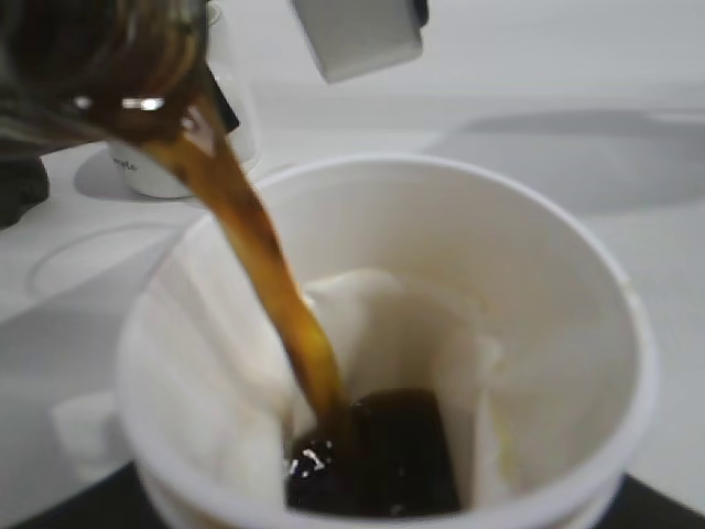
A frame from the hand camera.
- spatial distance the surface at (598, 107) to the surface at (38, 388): 35.4 centimetres
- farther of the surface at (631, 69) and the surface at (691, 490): the surface at (631, 69)
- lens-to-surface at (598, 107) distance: 36.1 centimetres
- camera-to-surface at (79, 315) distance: 25.1 centimetres
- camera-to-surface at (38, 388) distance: 22.0 centimetres
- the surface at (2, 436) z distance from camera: 20.4 centimetres
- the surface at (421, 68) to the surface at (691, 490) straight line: 35.4 centimetres
